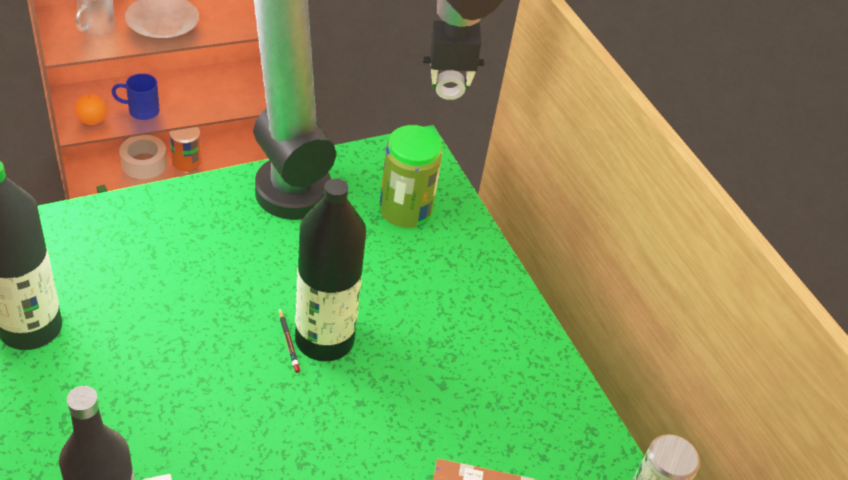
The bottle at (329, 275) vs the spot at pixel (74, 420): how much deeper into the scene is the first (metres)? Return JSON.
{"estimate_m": 0.29}
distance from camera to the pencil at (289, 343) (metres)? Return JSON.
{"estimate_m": 1.53}
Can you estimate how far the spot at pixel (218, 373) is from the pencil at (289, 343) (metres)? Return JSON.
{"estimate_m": 0.11}
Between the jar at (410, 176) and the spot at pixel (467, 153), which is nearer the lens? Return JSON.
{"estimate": "jar at (410, 176)"}
